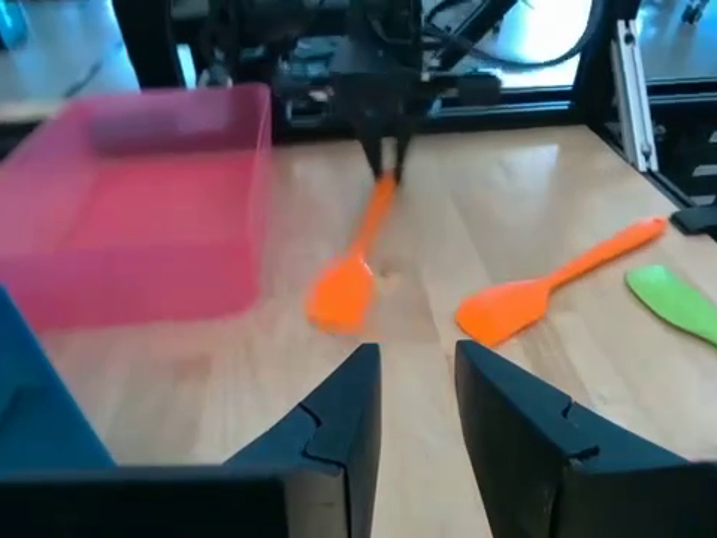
Input: What distance is there between the bowl seen at [171, 209] and the surface at [535, 272]? Round it.
Output: approx 12 inches
Input: The surface at [200, 365] and the surface at [133, 221]: which one is nearer to the camera?
Output: The surface at [200, 365] sits closer.
Input: Quick one: depth of the bowl seen at [171, 209]? Round it.
Output: Its depth is about 17 inches.
Input: Which is closer: the surface at [535, 272], the surface at [605, 48]?
Output: the surface at [535, 272]
Input: does the surface at [366, 360] sit closer to the lens than the surface at [106, 224] does
Reply YES or NO.
Output: YES
